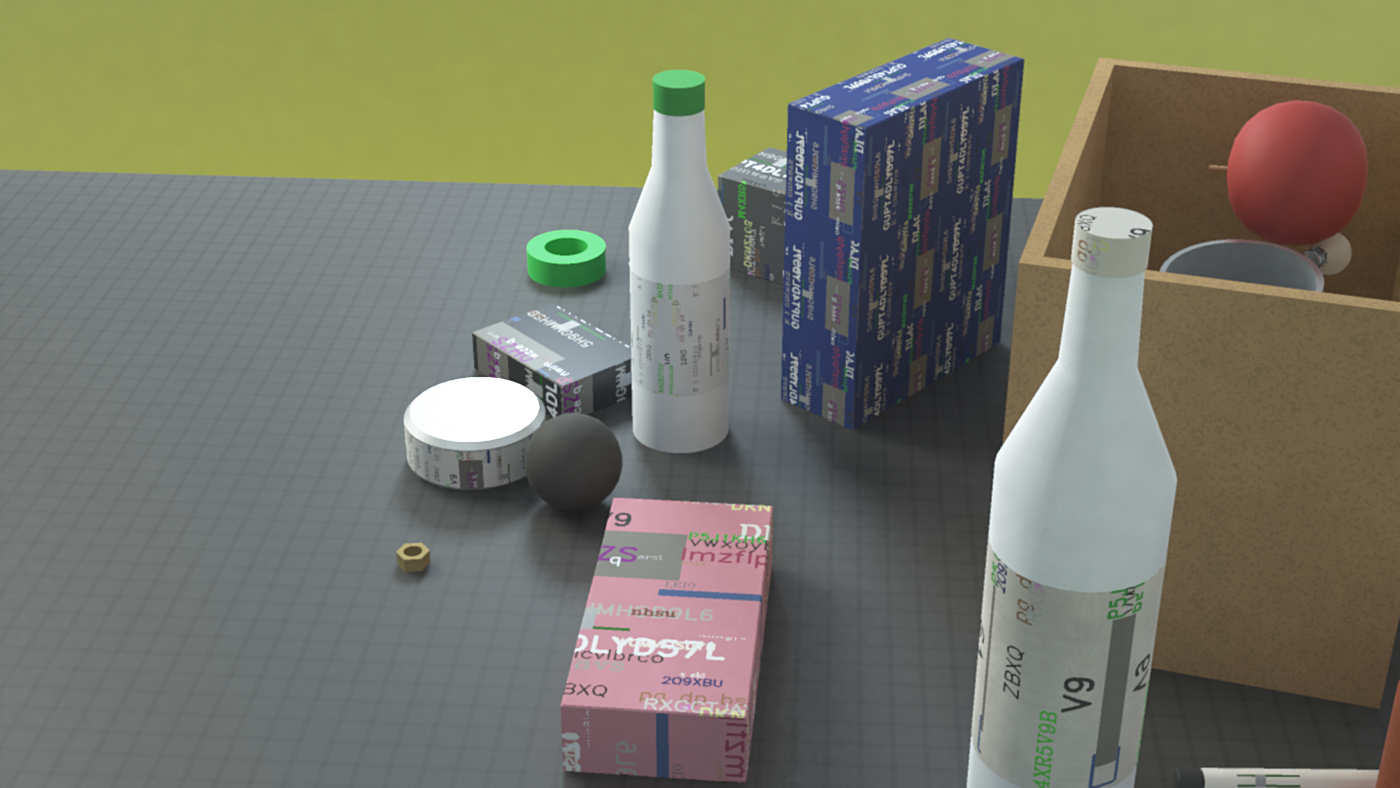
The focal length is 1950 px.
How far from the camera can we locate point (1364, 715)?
0.980 metres

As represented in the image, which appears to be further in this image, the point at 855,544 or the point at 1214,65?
the point at 1214,65

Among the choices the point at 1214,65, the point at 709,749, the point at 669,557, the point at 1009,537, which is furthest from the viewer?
the point at 1214,65

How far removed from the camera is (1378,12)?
469.3 centimetres

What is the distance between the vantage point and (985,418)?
1238mm

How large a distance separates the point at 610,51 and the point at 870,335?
131.65 inches

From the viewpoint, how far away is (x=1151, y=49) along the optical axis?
446.2 centimetres

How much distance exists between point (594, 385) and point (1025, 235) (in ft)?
1.356

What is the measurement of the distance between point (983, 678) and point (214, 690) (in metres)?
0.395

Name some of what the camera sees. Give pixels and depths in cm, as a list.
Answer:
- bulb [1330,254]: 109.3 cm

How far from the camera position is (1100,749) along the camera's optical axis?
2.811 ft

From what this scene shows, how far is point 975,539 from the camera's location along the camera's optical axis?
1.118 meters

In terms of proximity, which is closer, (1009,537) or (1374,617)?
(1009,537)

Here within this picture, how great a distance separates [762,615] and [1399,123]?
0.476m

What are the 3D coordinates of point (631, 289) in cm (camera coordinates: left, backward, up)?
(4.1, -117.1, 6.3)

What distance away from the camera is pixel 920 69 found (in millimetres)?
1211

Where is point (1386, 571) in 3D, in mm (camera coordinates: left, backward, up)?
(-333, -947, -86)

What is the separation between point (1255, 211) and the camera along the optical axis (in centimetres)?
107.0
